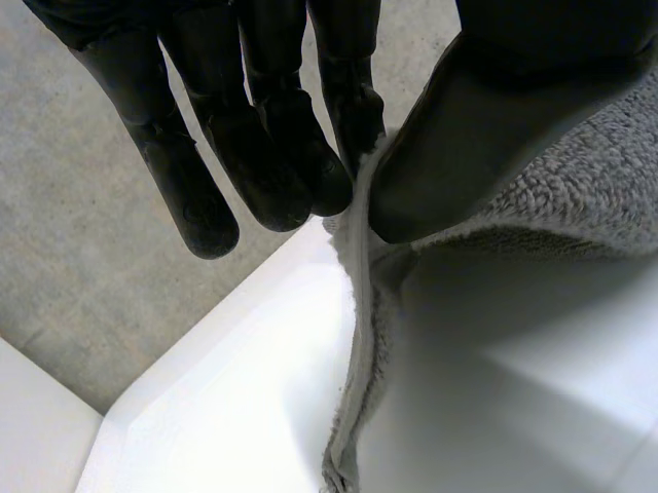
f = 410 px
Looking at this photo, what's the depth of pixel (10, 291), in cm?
~52 centimeters
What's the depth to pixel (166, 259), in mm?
~575 millimeters
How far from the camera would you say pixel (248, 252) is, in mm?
~613 millimeters
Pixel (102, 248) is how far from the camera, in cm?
~55 centimeters
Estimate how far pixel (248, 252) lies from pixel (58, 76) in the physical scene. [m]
~0.33 meters
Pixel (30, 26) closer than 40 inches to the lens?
Yes
